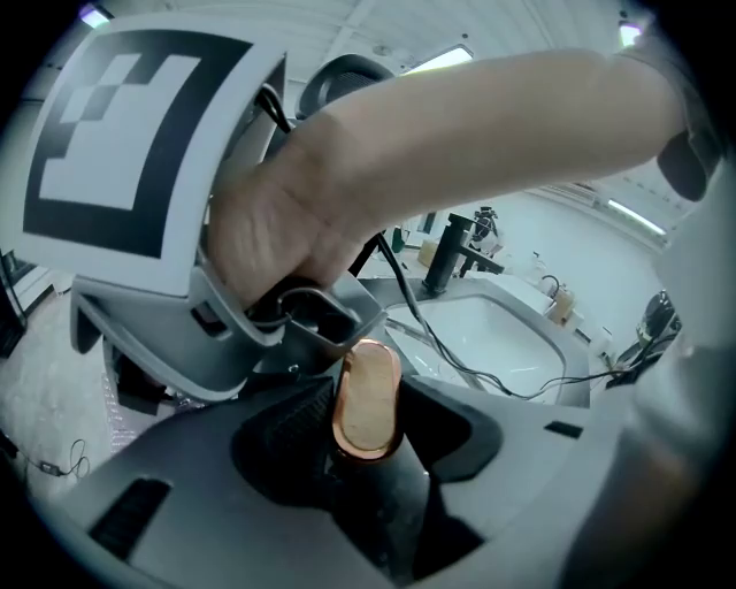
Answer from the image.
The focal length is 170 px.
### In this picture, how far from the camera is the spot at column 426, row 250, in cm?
~330.9 cm.

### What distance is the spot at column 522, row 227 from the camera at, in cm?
~344.7 cm.

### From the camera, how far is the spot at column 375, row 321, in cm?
~10.9 cm.

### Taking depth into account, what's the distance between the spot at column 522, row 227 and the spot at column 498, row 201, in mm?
~1019 mm.

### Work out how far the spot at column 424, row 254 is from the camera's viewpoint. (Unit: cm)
~333.9 cm.

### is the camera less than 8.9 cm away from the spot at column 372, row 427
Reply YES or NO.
YES.

